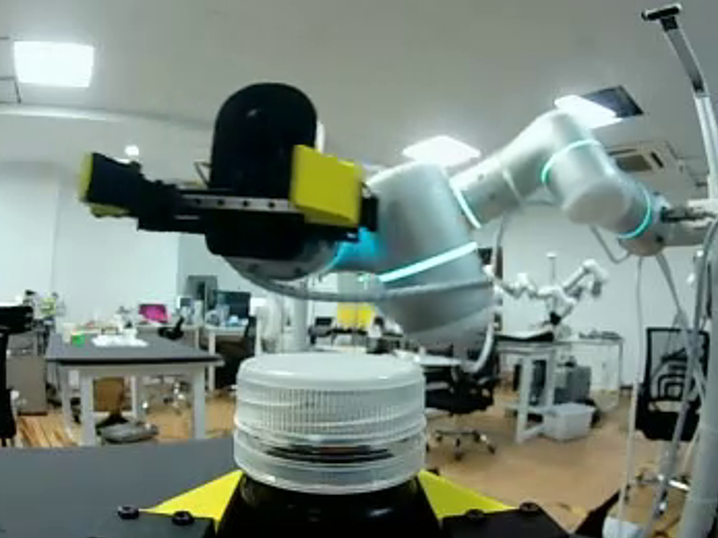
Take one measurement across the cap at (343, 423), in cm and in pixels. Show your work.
Real size ≈ 4.4 cm
Edge pixels: (234, 423), (425, 423)
Apparent size = 425 − 234 = 191 px
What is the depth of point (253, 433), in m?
0.093
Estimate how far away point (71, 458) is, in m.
0.535
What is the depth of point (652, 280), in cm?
427.3
